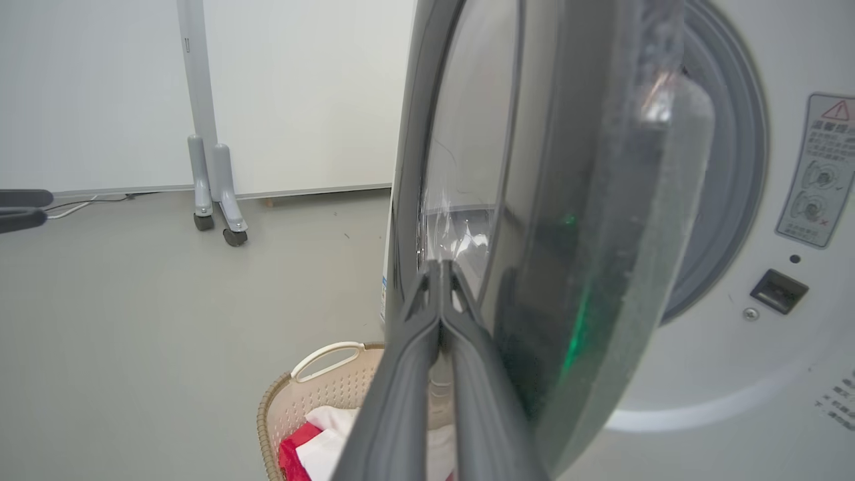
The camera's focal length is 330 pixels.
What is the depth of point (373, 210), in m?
1.20
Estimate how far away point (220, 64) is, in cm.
84.2
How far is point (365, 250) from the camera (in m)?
0.97
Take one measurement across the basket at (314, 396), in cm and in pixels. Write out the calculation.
Real size ≈ 18.7 cm
Edges: (261, 450), (367, 343)
Size in pixels = √((367 - 261)² + (450 - 343)²) = 151 px
